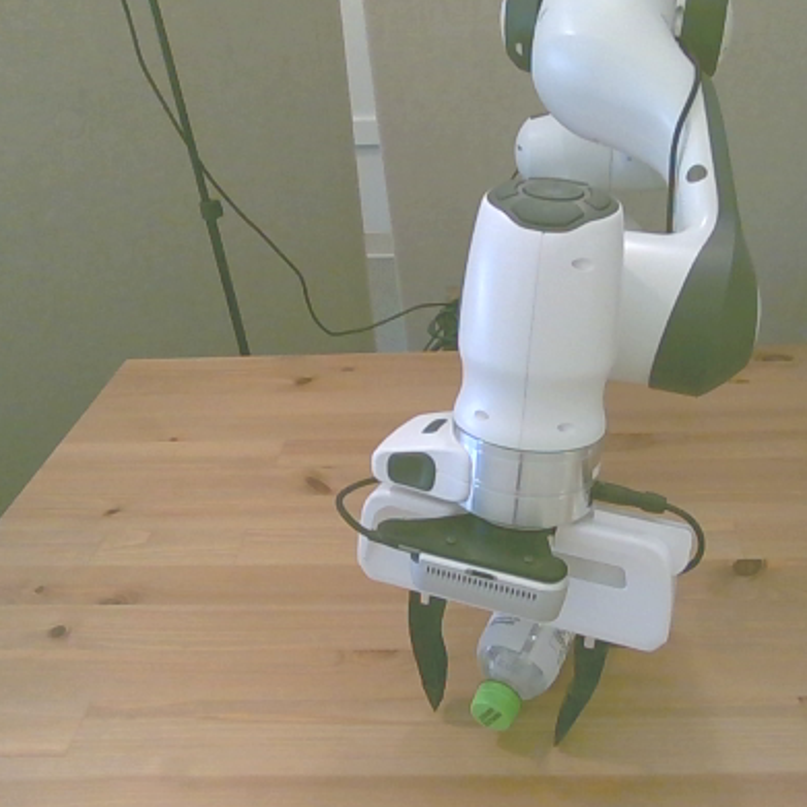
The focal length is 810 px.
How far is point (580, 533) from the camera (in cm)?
46.2
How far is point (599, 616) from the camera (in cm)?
47.6
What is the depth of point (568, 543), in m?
0.467
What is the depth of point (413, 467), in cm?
46.8
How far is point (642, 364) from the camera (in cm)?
49.2
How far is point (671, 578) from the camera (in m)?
0.463
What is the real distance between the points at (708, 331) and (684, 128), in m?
0.168
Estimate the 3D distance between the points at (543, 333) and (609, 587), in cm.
16.0
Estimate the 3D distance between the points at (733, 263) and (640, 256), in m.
0.054
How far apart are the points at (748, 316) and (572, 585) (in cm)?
18.9
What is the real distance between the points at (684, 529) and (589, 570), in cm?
6.0
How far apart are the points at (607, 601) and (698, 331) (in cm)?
16.6
